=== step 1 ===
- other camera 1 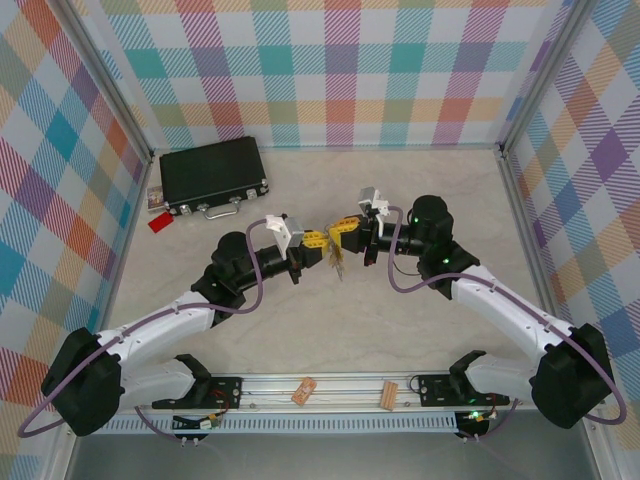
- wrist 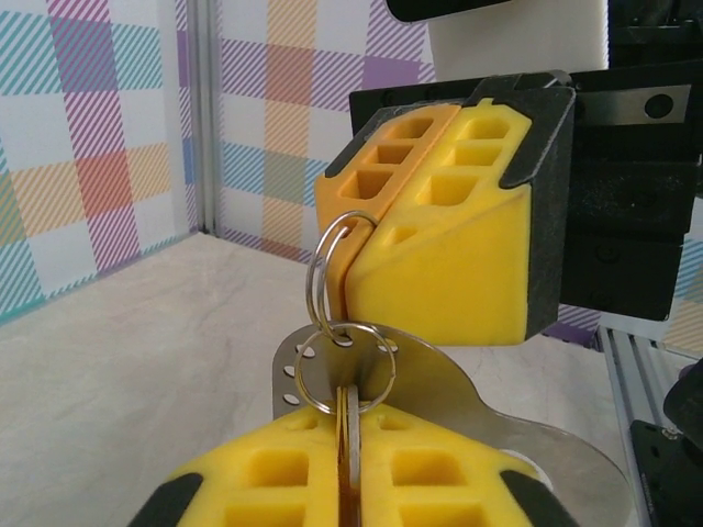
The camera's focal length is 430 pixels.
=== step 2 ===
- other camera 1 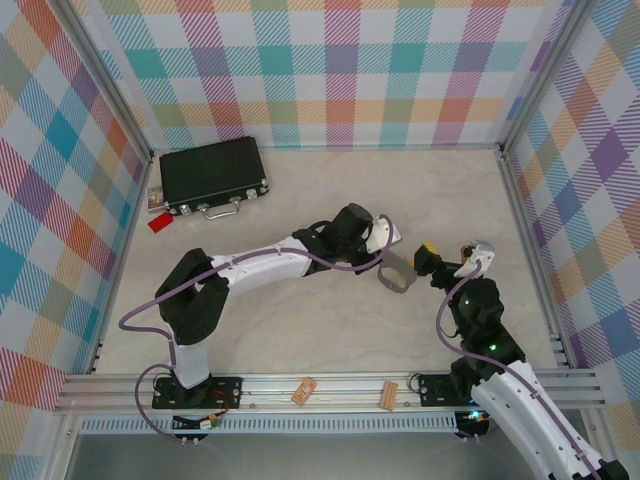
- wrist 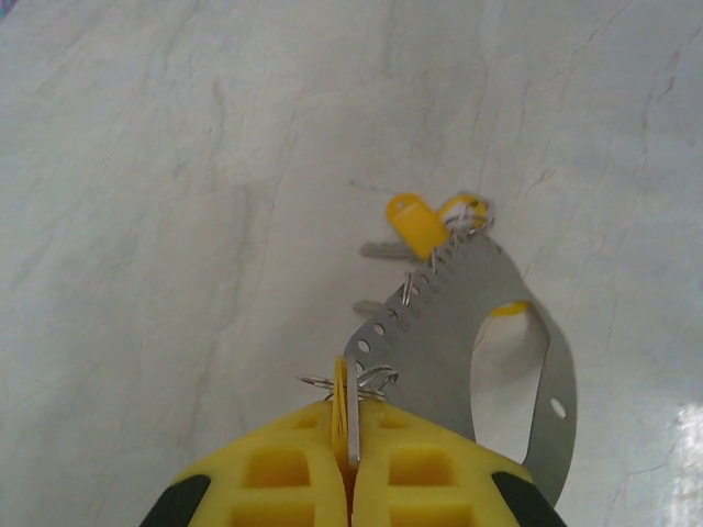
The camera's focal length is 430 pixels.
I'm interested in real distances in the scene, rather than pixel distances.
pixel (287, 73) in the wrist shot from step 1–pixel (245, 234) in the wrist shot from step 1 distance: 32.4 centimeters.
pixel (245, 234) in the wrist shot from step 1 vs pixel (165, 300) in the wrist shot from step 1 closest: Pixel (165, 300) in the wrist shot from step 1.
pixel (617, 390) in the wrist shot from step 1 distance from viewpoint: 53.4 centimeters.
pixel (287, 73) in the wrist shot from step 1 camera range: 72.3 centimeters.
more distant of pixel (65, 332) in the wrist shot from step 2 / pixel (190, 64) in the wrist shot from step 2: Pixel (190, 64) in the wrist shot from step 2.
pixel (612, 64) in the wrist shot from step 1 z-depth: 16.4 centimeters.
